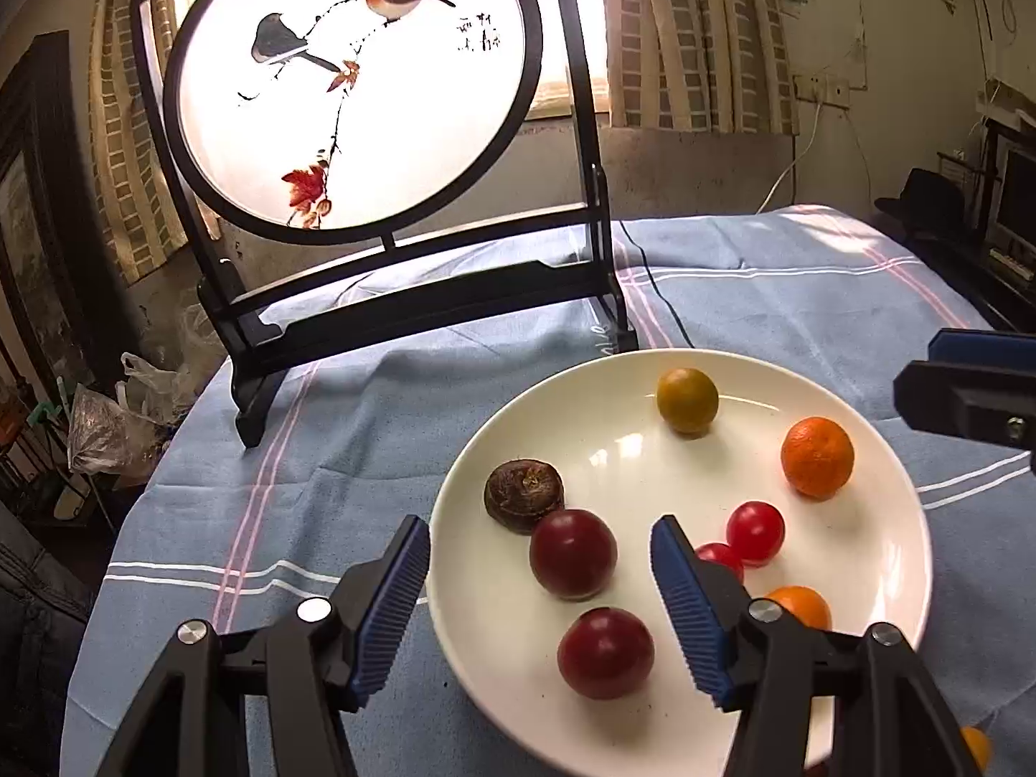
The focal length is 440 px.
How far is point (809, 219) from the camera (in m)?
0.518
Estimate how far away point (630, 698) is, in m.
0.156
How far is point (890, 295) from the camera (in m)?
0.354
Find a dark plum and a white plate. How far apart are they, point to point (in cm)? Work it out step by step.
Dark plum: pixel (572, 553), depth: about 18.2 cm
White plate: pixel (882, 567), depth: about 16.4 cm
Offset across the image: about 16.1 cm
Depth offset = 18.2 - 16.4 = 1.8 cm
Total distance = sqrt(offset across the image^2 + depth offset^2) = sqrt(16.1^2 + 1.8^2) = 16.2 cm
